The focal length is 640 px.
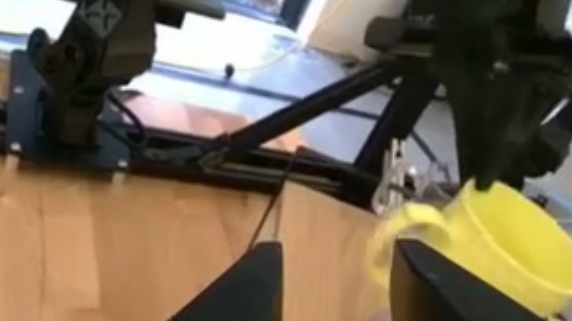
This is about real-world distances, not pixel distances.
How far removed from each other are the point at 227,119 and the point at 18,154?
0.311 meters

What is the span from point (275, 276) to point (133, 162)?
62.3 cm

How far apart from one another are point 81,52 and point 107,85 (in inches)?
1.80

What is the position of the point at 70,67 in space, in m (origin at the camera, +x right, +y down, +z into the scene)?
(-0.209, -0.089, 0.612)

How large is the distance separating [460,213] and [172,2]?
75.5 centimetres

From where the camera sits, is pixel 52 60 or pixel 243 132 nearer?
pixel 52 60

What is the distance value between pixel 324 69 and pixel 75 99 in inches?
114.57

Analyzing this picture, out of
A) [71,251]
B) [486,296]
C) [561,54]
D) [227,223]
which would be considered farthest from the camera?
[227,223]

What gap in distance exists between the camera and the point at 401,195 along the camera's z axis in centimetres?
77.1

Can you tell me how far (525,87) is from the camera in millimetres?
364

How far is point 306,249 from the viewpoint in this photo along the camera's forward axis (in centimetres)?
46.6

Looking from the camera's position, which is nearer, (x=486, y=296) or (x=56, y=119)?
(x=486, y=296)

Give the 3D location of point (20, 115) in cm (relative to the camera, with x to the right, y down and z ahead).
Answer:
(-27.8, -4.8, 66.4)

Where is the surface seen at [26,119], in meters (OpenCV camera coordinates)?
(-0.273, -0.044, 0.665)

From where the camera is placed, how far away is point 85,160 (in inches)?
25.84

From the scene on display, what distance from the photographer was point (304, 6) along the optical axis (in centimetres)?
363.6

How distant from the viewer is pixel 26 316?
497 millimetres

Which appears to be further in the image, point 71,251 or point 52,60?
point 52,60

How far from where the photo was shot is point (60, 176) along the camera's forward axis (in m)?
0.651

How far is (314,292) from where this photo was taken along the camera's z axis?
42.9 cm

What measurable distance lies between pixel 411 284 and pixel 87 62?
1.843 ft

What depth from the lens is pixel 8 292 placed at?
0.510 meters

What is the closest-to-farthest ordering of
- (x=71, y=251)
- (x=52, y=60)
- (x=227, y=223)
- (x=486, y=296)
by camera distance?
(x=486, y=296)
(x=71, y=251)
(x=52, y=60)
(x=227, y=223)
